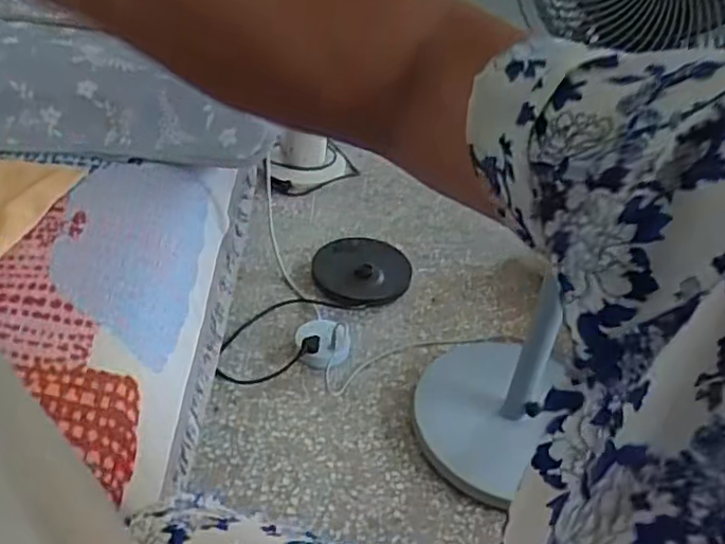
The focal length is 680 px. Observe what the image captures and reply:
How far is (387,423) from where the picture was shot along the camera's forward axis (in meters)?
1.130

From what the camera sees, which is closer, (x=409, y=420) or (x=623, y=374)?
(x=623, y=374)

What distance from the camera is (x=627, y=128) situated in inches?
10.31

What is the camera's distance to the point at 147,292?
0.718m

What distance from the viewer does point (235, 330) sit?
4.180ft

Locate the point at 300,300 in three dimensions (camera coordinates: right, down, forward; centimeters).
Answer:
(-12.5, 5.6, 134.9)

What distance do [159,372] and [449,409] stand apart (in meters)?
0.538

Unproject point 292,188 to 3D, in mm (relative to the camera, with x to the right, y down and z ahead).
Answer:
(-167, -198, 1613)

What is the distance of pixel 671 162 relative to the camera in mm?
242

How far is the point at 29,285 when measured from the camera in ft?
2.221

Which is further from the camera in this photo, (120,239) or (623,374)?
(120,239)

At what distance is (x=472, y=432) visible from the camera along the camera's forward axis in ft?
3.520

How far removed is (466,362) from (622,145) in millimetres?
936

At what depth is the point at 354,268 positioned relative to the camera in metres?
1.379

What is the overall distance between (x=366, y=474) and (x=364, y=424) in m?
0.099

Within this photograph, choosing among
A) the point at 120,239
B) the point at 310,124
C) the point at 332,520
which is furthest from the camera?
the point at 332,520

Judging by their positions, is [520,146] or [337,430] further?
[337,430]

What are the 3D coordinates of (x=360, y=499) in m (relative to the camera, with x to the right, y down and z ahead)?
(-0.003, 0.341, 1.014)

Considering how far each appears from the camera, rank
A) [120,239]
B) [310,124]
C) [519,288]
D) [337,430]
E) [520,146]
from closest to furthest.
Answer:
[520,146] → [310,124] → [120,239] → [337,430] → [519,288]

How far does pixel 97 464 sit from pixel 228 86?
14.84 inches

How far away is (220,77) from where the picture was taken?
32.4 centimetres

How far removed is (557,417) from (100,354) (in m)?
0.465

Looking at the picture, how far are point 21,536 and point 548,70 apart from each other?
34.7 cm
